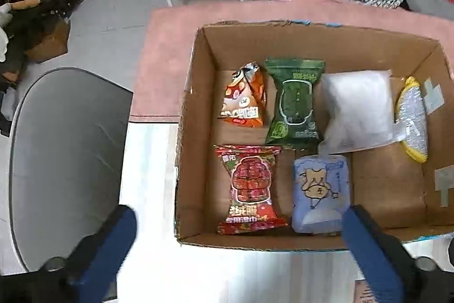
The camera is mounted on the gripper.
The 3D distance between the grey chair at pixel (68, 161) and the yellow-edged silver sponge at pixel (412, 119) comes to 49 cm.
The 3D distance between the green pack at pixel (294, 103) and the light blue tissue pack at pixel (321, 194) comes to 12 cm.
The 3D distance between the orange snack bag at pixel (244, 101) and the white bag at pixel (358, 109) comes to 14 cm.
In reality, the orange snack bag at pixel (244, 101) is 5 cm wide.
As far as I can tell, the red pack at pixel (250, 186) is 31 cm from the camera.
